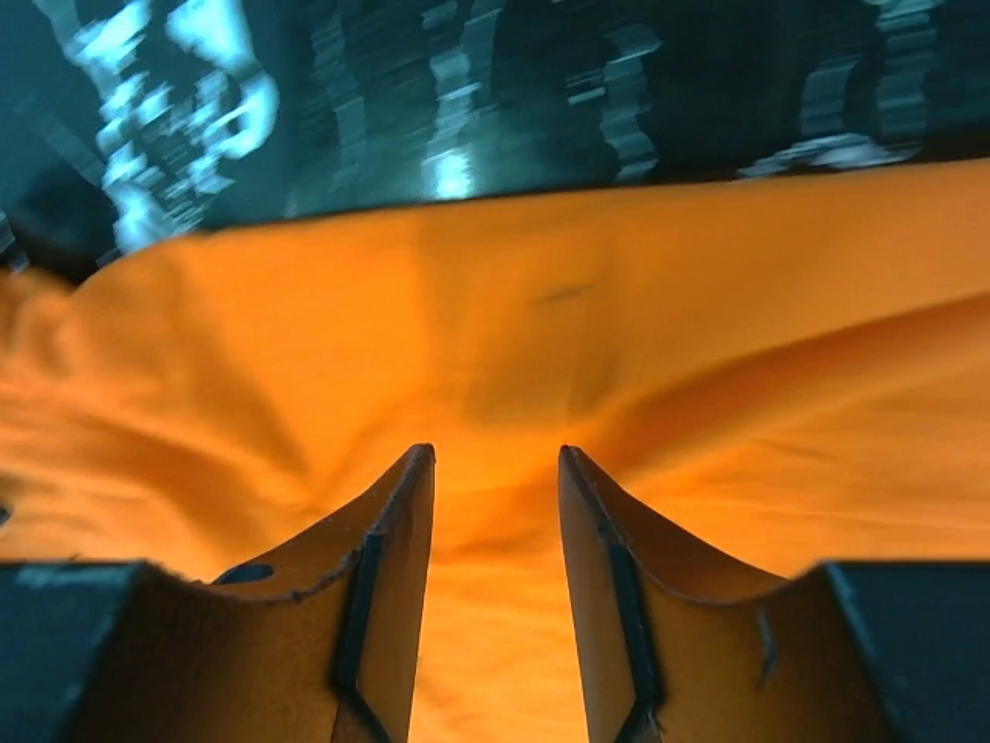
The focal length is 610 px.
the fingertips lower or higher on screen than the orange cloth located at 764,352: Lower
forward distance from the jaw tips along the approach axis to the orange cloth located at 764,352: 16 mm
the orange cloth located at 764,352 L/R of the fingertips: Right
